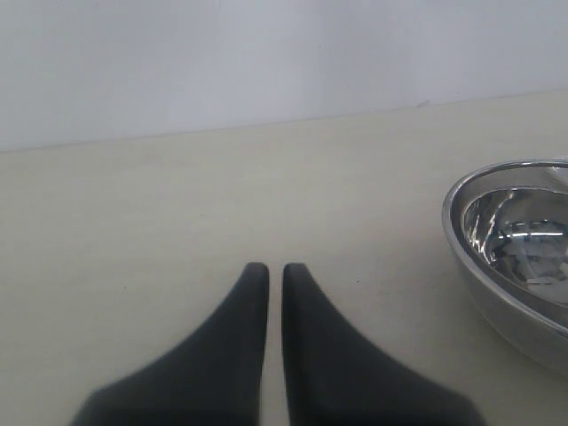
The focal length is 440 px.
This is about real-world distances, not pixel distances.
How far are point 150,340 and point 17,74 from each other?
0.49 m

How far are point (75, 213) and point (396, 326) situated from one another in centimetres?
39.1

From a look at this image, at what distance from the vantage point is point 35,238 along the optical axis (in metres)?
0.49

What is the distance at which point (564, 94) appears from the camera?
73.0 centimetres

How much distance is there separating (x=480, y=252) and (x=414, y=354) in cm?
9.8

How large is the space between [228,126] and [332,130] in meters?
0.17

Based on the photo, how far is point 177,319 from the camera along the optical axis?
0.37 meters

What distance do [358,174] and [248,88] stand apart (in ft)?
0.80

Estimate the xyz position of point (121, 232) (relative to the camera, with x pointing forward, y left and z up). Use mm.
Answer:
(483, 177, -44)

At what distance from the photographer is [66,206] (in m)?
0.54

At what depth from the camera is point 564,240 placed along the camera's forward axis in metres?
0.35

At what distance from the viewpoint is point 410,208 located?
481mm

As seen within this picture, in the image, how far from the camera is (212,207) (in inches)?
20.26

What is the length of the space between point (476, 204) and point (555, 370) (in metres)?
0.13

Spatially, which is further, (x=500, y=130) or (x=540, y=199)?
(x=500, y=130)

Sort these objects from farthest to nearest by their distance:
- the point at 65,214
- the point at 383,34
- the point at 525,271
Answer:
the point at 383,34, the point at 65,214, the point at 525,271

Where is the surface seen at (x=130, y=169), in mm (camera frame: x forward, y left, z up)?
(618, 214, 34)

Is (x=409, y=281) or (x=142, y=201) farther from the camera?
(x=142, y=201)

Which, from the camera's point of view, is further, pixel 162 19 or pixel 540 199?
pixel 162 19

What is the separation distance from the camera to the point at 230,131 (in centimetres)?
70.7

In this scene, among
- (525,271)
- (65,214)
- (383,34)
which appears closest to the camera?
(525,271)

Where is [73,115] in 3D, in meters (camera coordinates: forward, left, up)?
(0.674, 0.320, 0.119)

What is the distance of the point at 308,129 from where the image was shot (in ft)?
2.26
